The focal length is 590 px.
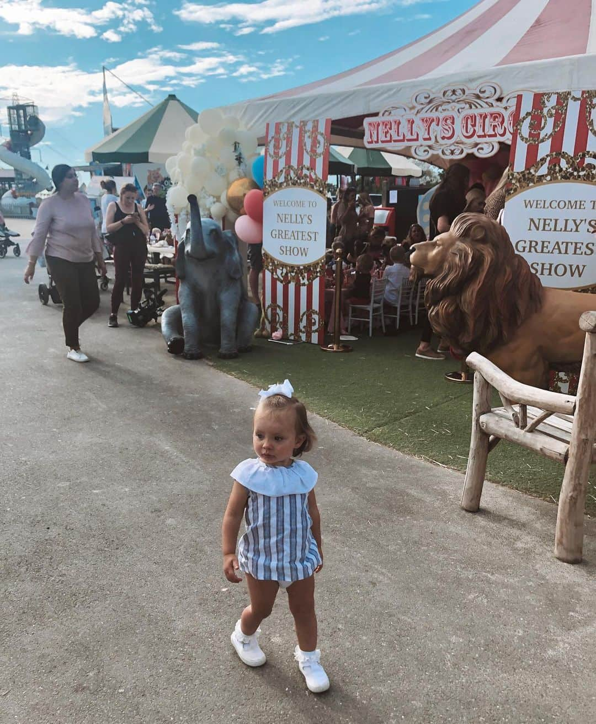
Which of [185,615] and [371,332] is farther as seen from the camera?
[371,332]

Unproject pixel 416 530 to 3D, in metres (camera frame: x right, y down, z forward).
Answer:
(0.60, 0.85, 3.00)

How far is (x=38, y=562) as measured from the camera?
2686 millimetres

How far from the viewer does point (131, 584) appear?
2.54 metres

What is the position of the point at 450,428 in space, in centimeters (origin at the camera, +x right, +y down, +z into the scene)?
(112, 49, 438)

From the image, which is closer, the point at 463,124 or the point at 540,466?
the point at 540,466

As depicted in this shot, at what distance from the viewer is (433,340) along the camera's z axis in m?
7.21

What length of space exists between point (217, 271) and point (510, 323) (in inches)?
145

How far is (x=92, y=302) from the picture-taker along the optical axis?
6.01 metres

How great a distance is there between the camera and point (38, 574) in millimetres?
2590

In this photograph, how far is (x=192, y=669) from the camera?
6.77 feet

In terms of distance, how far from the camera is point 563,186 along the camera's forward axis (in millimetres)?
4719

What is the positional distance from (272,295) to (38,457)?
3.84m

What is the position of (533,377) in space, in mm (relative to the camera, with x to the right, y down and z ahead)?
(1321, 87, 3338)

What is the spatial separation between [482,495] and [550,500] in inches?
14.4

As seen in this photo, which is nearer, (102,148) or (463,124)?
(463,124)

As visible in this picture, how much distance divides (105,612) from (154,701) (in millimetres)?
537

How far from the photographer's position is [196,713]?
1879 mm

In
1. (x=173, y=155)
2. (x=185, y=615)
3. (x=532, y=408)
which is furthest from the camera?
(x=173, y=155)

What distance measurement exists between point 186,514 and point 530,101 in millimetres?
4180

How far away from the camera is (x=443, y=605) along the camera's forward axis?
242cm

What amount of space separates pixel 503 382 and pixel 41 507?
248 centimetres

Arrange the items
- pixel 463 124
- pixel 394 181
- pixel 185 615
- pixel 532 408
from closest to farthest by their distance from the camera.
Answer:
pixel 185 615, pixel 532 408, pixel 463 124, pixel 394 181
